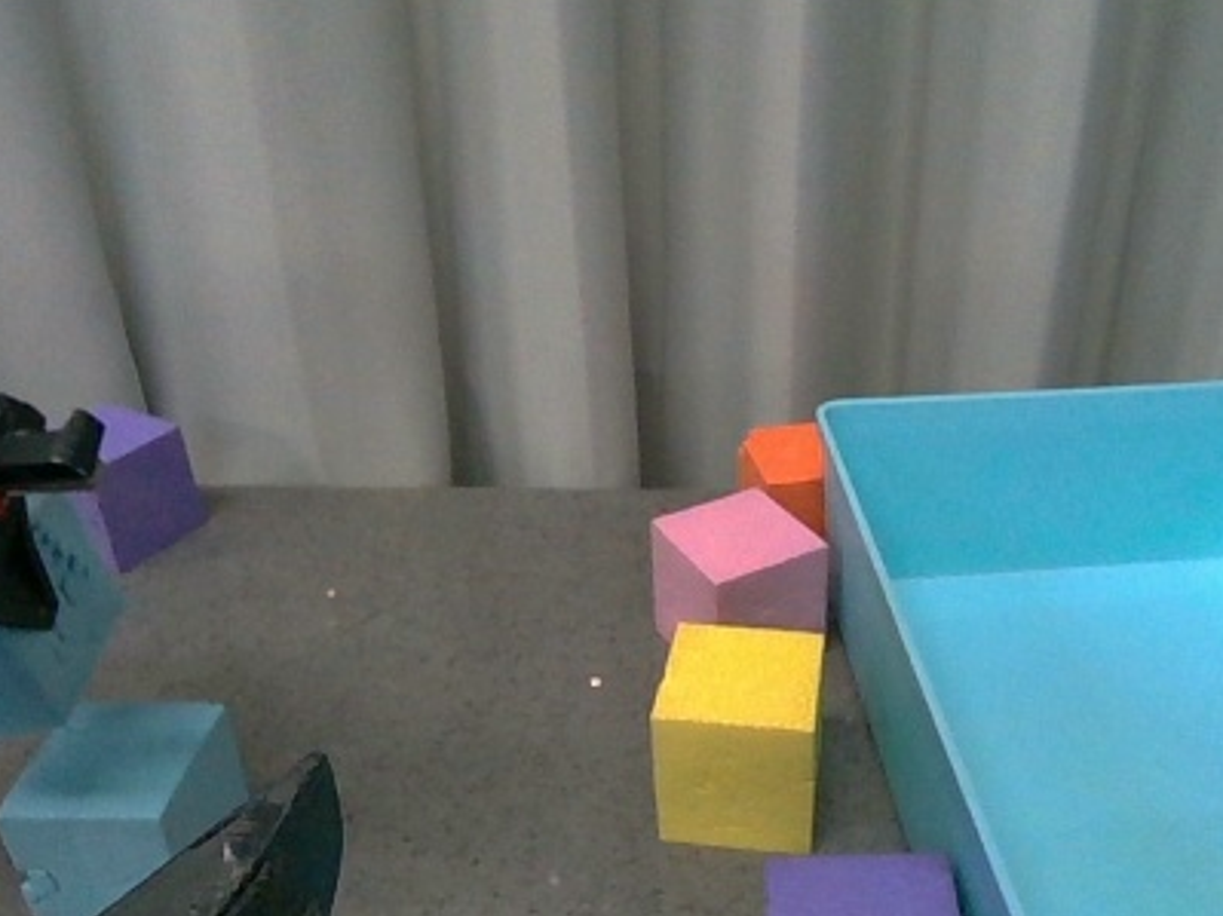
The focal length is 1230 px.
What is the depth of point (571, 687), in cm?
55.2
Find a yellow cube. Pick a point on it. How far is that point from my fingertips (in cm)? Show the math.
Where the fingertips would meet: pixel (811, 788), depth ≈ 10.0 cm
Yellow cube: pixel (737, 712), depth ≈ 43.7 cm
Forward = object depth − fingertip depth = 43.7 − 10.0 = 33.7 cm
Right of the fingertips ≈ 0.0 cm
Down from the fingertips ≈ 4.8 cm
Total distance = √(forward² + right² + down²) = √(33.7² + 0.0² + 4.8²) = 34.0 cm
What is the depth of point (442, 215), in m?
0.67
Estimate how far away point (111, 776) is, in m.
0.41
